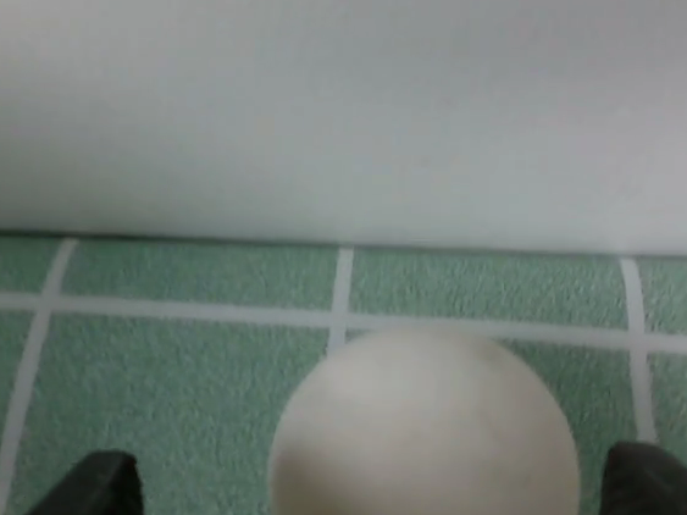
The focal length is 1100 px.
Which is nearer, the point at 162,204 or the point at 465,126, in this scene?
the point at 465,126

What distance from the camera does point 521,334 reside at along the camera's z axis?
184 millimetres

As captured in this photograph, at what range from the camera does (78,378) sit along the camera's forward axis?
179 millimetres

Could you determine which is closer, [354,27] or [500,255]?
[354,27]

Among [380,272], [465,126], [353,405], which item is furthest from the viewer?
[380,272]

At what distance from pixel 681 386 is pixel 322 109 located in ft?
0.239

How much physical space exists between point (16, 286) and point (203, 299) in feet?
0.106

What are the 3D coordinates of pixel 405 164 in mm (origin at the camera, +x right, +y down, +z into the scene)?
(10, -15, 179)

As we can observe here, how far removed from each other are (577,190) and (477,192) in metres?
0.016

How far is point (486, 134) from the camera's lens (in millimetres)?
172

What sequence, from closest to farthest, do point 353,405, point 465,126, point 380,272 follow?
point 353,405, point 465,126, point 380,272

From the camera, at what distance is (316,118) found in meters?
0.170

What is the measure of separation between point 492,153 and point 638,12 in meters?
0.035

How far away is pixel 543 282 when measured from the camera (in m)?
0.190

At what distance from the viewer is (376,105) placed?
6.57 inches

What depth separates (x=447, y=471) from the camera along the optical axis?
0.135 m

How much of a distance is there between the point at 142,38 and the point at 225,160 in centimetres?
2.9

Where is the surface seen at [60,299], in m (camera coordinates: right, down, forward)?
(-0.048, 0.007, 0.188)

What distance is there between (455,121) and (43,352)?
0.077m

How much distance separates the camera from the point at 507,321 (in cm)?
18.5

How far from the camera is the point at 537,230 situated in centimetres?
19.2

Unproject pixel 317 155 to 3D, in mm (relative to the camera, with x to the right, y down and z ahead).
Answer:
(-4, -16, 178)

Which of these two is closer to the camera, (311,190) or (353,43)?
(353,43)
